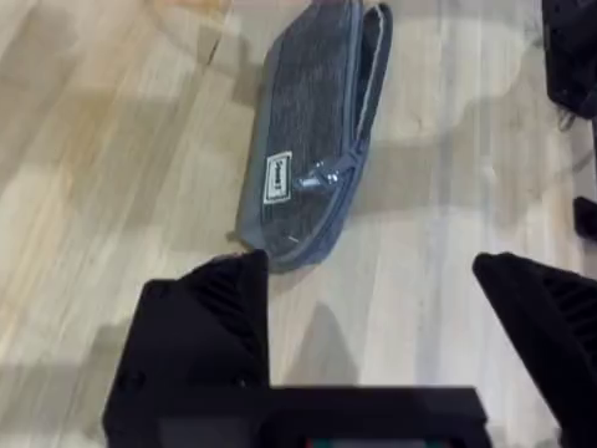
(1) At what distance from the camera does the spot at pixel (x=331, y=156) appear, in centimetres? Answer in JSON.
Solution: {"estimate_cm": 28.7}
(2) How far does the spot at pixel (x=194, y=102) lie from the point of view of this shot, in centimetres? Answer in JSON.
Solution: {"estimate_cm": 36.2}
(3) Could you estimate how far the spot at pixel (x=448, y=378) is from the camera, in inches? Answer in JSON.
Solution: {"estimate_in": 14.5}
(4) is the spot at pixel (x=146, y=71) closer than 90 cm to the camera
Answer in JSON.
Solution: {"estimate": true}
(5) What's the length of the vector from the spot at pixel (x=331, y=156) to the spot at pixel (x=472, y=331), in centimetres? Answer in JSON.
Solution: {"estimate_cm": 21.2}
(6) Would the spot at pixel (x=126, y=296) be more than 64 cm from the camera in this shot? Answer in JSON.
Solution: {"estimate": false}
